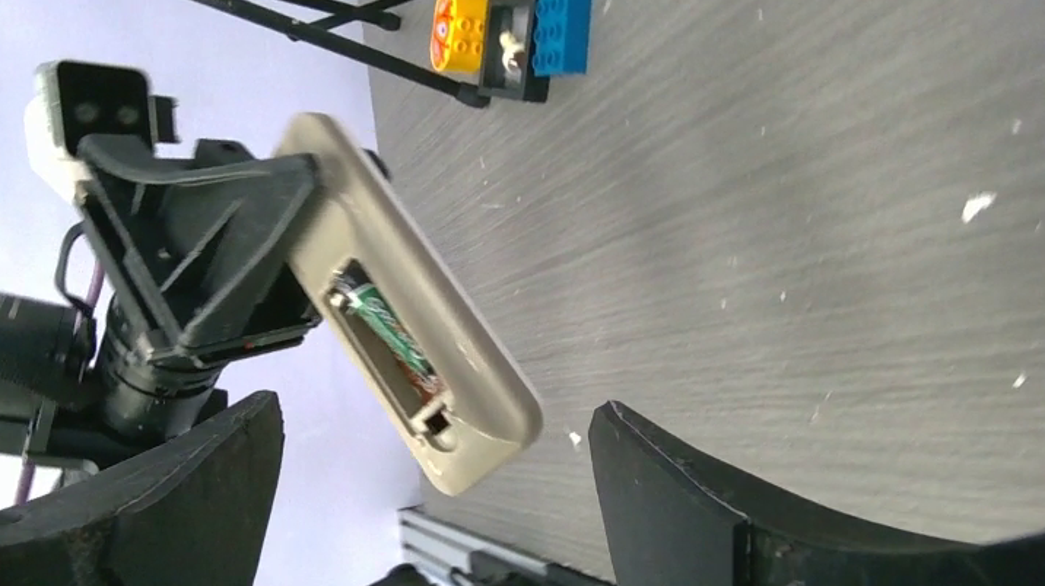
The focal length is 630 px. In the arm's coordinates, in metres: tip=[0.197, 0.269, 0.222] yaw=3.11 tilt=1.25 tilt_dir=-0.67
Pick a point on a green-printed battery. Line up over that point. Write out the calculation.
Green-printed battery: pixel (369, 306)
Going straight down, the gripper lands at: (977, 334)
Offset right in the image ≈ -0.054 m
Offset up in the image ≈ 0.014 m
Image right, in the arm's axes = (cos(yaw), sin(yaw)) = (cos(3.11), sin(3.11)) = (-1.000, 0.032)
Image up, in the arm's axes = (-sin(yaw), cos(yaw)) = (-0.032, -1.000)
Move = offset right · image right + offset up · image up = -0.054 · (-1.000, 0.032) + 0.014 · (-0.032, -1.000) = (0.054, -0.016) m
New position = tip + move = (0.197, 0.269) + (0.054, -0.016) = (0.251, 0.253) m
Distance to move = √(0.054² + (-0.016)²) = 0.056 m
Already lined up (within 0.02 m)? 0.056 ≥ 0.02, so no
